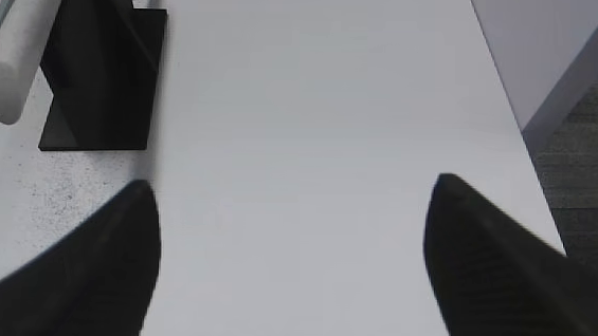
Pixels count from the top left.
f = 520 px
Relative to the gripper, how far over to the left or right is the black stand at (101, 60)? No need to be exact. Left: 14 cm.
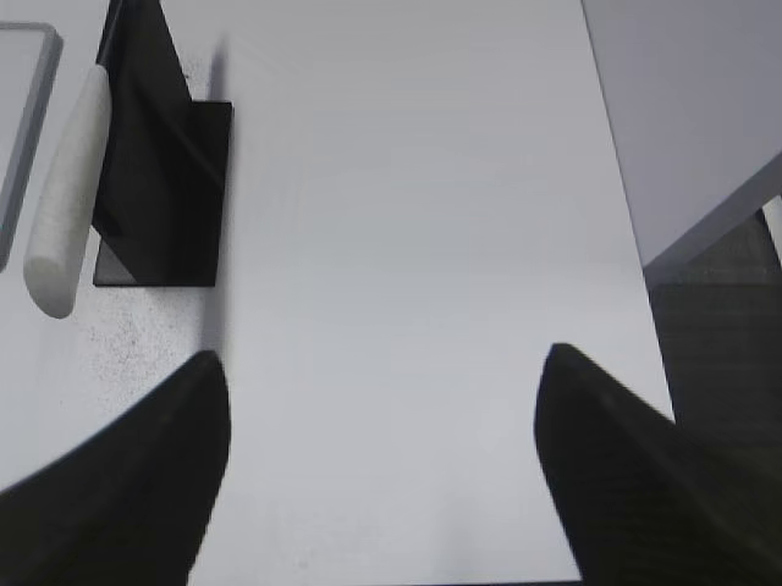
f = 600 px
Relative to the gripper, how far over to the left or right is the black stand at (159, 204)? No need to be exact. Left: 14 cm.
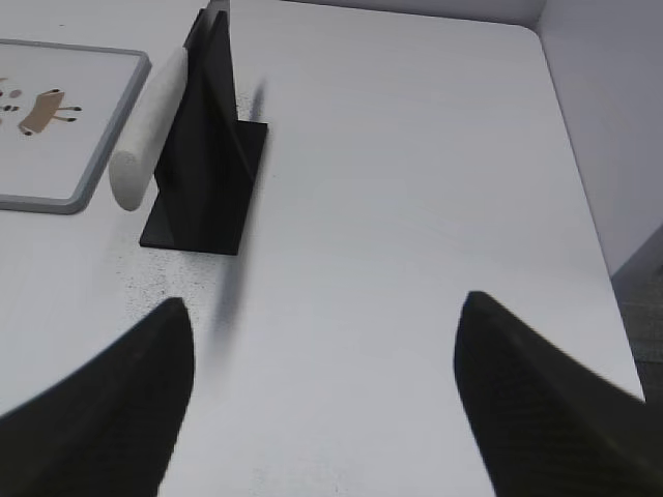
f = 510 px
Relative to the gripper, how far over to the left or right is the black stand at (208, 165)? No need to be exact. Left: 9 cm.
